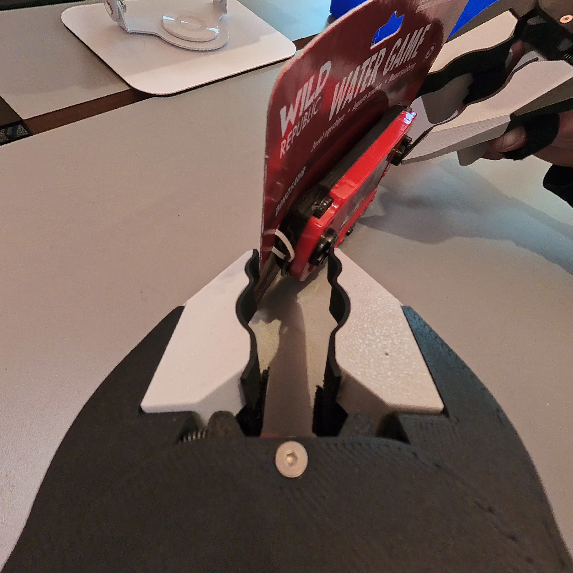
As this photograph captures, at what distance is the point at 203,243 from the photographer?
0.655 feet

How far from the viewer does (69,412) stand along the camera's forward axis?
5.70 inches

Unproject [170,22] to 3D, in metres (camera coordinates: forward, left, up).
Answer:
(0.290, 0.131, 0.302)

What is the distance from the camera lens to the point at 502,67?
184mm

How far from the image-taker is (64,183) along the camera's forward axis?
0.652ft

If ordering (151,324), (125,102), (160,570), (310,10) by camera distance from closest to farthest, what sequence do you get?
(160,570)
(151,324)
(125,102)
(310,10)

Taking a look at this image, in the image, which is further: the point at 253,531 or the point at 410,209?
the point at 410,209

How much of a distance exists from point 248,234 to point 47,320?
0.450 ft

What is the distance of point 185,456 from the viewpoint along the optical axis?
0.051 metres

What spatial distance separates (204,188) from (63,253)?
10.8 centimetres

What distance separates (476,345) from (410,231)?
0.112 meters

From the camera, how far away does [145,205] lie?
0.204 metres

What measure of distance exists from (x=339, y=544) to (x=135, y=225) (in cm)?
21.3

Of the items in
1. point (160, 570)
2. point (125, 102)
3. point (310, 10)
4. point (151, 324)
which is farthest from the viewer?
point (310, 10)

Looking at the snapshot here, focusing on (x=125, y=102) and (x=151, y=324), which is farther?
(x=125, y=102)

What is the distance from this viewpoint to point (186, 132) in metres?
0.243

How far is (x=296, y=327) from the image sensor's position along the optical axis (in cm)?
18.6

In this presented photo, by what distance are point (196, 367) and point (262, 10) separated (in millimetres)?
521

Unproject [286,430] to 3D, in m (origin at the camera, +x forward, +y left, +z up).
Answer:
(0.159, -0.001, -0.085)

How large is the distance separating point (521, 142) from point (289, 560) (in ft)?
0.886

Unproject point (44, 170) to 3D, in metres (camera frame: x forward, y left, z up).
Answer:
(0.200, 0.182, 0.089)

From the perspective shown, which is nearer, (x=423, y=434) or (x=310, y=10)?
(x=423, y=434)

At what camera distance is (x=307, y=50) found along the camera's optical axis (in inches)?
2.87
